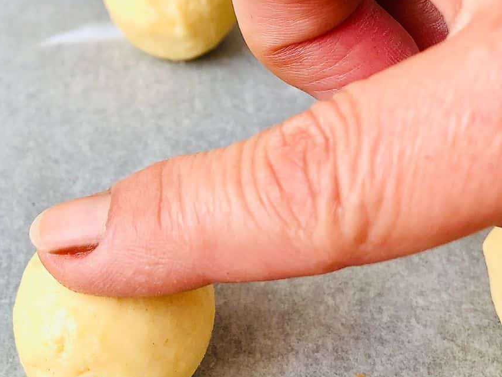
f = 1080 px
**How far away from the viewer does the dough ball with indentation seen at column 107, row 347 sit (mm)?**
148 millimetres.

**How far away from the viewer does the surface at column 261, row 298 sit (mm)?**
169 millimetres.

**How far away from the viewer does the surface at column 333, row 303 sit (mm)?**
168 millimetres.

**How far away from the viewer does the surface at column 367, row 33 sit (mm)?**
152 millimetres.

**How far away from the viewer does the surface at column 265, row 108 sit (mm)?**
199 millimetres.

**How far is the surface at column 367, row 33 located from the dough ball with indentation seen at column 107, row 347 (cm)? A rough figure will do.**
6 centimetres.

